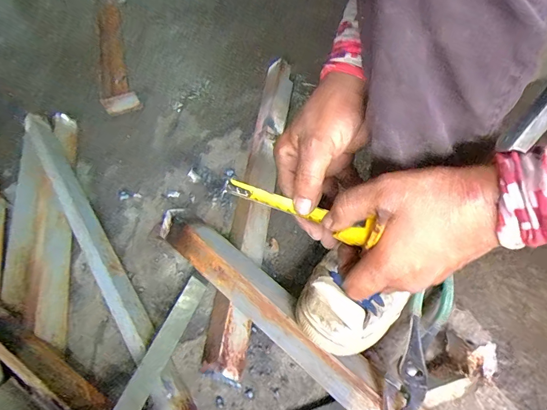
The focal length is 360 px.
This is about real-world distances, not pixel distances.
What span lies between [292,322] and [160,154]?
38.4 centimetres

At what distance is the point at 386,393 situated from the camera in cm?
34.8

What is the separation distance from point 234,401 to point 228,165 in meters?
0.34

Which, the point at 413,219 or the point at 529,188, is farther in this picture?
the point at 413,219

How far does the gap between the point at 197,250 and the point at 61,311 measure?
0.685 feet

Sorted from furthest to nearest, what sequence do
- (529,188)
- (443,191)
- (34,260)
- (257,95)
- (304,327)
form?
(257,95) → (34,260) → (304,327) → (443,191) → (529,188)

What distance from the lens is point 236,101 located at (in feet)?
2.26

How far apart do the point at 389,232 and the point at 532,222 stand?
81 millimetres

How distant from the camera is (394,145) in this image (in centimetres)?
26.4

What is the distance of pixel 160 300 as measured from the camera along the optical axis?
18.90 inches

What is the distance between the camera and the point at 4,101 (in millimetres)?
553

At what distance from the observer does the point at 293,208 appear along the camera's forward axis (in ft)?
1.02

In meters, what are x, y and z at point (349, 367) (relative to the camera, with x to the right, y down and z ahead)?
(0.078, 0.166, 0.370)

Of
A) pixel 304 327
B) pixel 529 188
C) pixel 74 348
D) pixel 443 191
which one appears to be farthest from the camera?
pixel 74 348

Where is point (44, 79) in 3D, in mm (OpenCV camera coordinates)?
(-343, -188, 541)

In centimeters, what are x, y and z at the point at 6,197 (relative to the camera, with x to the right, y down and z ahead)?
(-46.4, -1.3, 62.8)

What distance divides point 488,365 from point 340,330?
0.509 ft

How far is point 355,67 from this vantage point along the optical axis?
288 mm

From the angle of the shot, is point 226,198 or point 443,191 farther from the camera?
point 226,198

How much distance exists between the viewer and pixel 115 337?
0.46 meters

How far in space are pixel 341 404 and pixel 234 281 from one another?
0.17m

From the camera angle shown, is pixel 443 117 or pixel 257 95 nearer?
pixel 443 117

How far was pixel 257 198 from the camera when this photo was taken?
0.998 feet
